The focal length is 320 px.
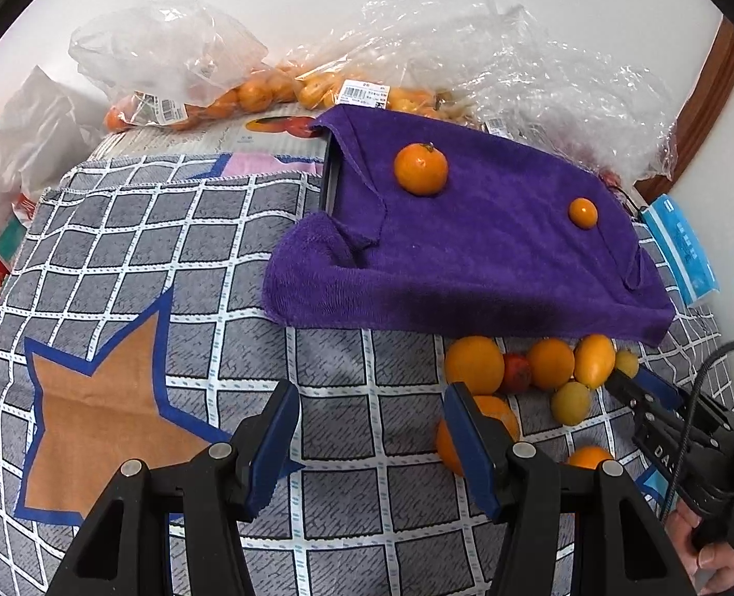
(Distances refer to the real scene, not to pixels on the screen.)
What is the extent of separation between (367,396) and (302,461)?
0.154 feet

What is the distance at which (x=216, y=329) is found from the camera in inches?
6.19

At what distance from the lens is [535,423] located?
162 mm

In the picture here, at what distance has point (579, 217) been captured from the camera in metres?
0.269

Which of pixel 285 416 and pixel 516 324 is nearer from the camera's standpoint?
pixel 285 416

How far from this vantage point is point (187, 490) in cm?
5.6

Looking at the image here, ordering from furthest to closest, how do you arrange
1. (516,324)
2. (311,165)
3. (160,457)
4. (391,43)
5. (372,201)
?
1. (391,43)
2. (311,165)
3. (372,201)
4. (516,324)
5. (160,457)

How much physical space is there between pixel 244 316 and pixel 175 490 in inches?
4.32

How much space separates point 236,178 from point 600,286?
32.9 centimetres

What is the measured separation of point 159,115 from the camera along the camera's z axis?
0.229m

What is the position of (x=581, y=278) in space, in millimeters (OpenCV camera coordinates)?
(188, -19, 234)

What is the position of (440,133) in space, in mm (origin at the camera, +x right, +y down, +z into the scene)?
(70, -161, 276)

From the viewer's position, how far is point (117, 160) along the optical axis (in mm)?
224

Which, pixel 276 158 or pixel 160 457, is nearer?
pixel 160 457

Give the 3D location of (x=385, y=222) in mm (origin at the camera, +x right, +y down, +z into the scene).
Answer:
(13, -54, 222)

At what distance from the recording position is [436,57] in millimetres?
286

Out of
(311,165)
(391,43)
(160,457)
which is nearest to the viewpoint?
(160,457)

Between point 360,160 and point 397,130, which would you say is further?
point 397,130

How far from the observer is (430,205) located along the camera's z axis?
0.788ft

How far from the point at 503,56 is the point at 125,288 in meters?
0.432

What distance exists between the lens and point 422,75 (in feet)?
0.999

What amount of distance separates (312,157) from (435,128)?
0.122 metres

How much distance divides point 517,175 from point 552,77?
14.1 cm
